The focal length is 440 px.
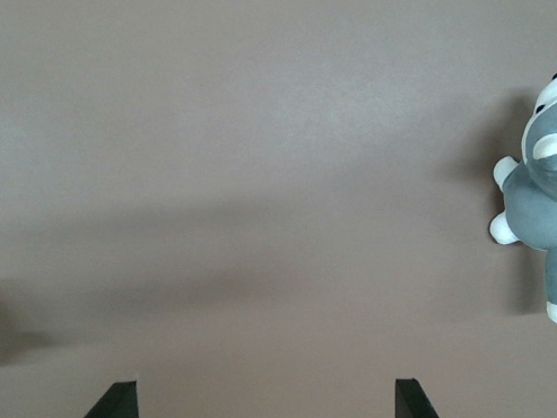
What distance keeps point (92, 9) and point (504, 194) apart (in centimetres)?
53.5

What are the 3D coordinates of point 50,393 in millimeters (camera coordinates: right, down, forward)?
(-310, 252, 592)

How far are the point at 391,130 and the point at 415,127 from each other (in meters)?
0.03

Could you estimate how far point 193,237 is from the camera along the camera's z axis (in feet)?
1.84

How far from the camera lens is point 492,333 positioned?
57.1cm

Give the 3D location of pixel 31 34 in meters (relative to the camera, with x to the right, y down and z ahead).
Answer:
(-0.292, -0.206, 0.534)

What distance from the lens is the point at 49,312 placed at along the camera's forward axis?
578mm

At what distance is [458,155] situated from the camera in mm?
542

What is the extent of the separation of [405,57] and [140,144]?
339 mm

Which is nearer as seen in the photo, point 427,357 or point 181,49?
point 181,49

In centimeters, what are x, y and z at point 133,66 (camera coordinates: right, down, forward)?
(-17.2, -17.1, 53.6)

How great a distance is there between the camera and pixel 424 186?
548 mm

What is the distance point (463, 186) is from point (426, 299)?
0.15m

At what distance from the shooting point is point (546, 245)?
1.592ft

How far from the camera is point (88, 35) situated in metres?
0.53

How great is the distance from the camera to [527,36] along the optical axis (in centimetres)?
52.2

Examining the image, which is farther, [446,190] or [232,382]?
[232,382]

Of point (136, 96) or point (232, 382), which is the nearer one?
point (136, 96)

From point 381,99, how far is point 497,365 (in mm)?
392

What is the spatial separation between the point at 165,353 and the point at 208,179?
0.24 meters

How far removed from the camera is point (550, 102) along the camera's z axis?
1.425 ft
